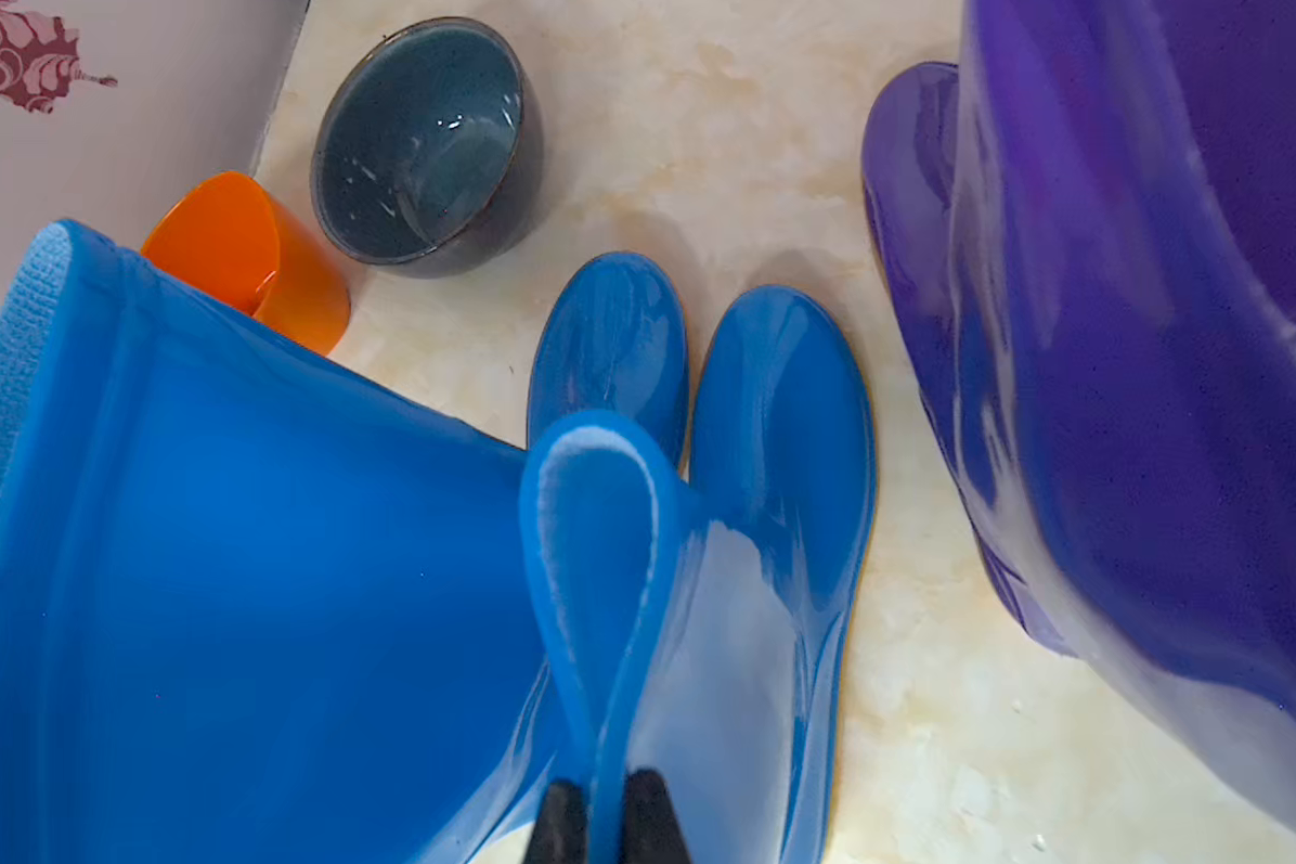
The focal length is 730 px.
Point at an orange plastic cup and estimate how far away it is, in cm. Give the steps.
Pixel: (229, 240)
Endpoints: (175, 207), (348, 300)
Span in pixels = √((348 − 175)² + (300 − 207)²) = 196 px
True span ≈ 11.7 cm
Depth = focal length × true span ÷ span in pixels = 730 × 11.7 ÷ 196 = 43.6 cm
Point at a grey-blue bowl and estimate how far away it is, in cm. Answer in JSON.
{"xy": [431, 131], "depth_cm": 45.6}
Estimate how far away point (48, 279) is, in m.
0.152
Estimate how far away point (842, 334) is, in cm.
34.0
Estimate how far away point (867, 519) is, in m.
0.327
